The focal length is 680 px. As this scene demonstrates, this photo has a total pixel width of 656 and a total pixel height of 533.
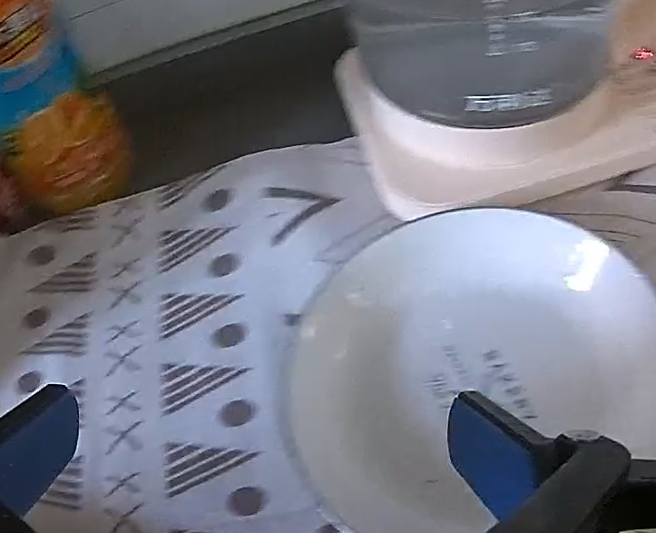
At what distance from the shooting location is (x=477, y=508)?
0.882 ft

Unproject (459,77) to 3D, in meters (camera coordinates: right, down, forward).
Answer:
(0.063, -0.088, 0.308)

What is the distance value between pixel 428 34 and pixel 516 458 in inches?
9.20

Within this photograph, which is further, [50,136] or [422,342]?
[50,136]

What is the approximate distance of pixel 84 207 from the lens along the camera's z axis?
424 mm

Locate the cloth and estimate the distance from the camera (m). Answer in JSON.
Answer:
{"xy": [171, 326], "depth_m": 0.360}

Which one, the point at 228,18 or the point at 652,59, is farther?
the point at 228,18

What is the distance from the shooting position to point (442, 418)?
29.6 centimetres

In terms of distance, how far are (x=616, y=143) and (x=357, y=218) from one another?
0.152m

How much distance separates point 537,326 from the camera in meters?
0.313

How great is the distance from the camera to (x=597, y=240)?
30.0 cm

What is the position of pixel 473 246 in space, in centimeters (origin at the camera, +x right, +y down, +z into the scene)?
(7.1, -0.9, 32.7)

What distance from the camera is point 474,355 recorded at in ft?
1.023

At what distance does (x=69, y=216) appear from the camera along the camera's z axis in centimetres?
42.0

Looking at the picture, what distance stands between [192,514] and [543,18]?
0.275 m

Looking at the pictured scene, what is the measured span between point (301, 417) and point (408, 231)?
0.105 meters

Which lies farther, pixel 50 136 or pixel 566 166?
pixel 50 136

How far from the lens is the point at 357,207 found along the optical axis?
378 millimetres
